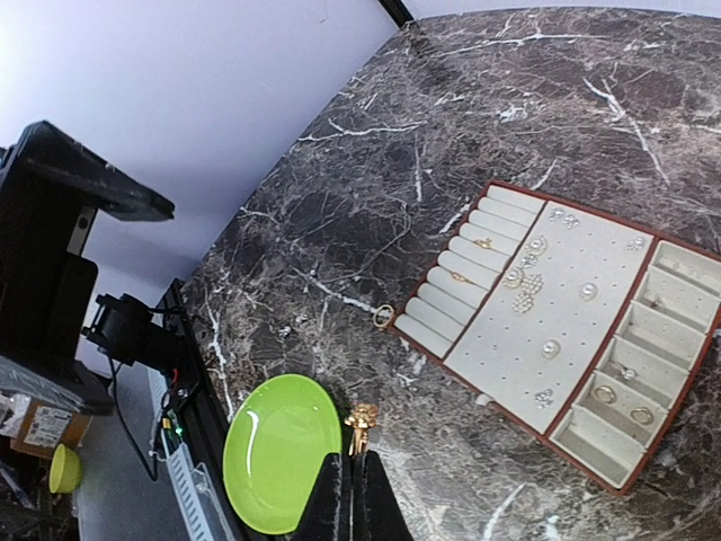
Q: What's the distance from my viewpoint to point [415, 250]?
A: 36.0 centimeters
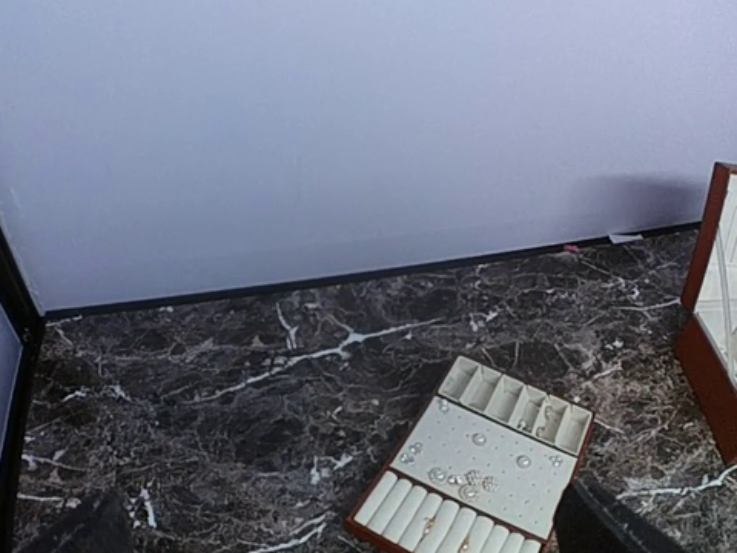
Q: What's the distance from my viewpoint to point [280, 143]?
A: 52.5 centimeters
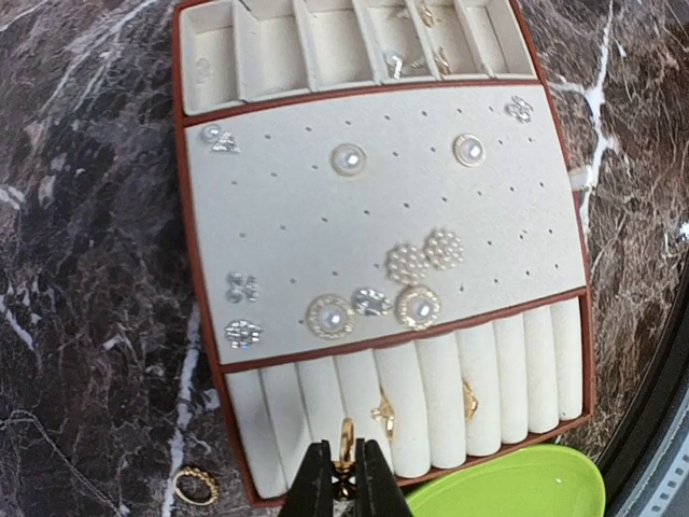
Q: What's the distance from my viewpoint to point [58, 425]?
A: 14.0 centimeters
